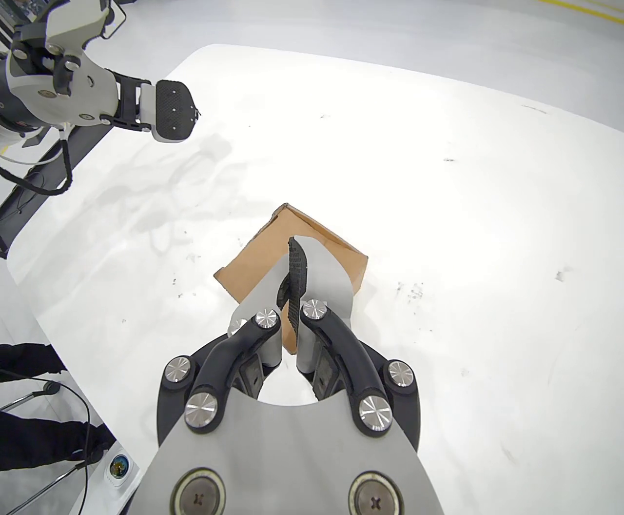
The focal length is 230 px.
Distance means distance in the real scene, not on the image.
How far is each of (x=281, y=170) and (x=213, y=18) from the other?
2.601 m

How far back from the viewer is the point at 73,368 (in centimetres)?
25.4

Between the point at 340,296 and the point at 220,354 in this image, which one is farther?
the point at 340,296

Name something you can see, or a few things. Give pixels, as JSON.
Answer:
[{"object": "brown carton", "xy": [248, 268]}]

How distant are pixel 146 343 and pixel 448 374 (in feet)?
0.971

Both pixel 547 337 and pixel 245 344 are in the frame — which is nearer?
pixel 245 344

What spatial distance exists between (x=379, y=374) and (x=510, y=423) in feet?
0.631

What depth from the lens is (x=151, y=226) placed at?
31.3 cm

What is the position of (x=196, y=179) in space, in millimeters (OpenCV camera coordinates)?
(-146, -98, 330)

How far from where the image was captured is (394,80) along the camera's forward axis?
1.094 ft

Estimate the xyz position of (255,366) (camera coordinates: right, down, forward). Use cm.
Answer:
(-1.5, 4.0, 7.8)

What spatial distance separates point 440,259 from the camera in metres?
0.222

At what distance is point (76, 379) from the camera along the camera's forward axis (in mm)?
249

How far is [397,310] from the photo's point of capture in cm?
21.2

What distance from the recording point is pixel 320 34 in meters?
1.552

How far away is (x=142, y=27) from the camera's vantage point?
219.0 cm

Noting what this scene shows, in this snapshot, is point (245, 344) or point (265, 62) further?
point (265, 62)

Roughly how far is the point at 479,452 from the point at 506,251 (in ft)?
0.566
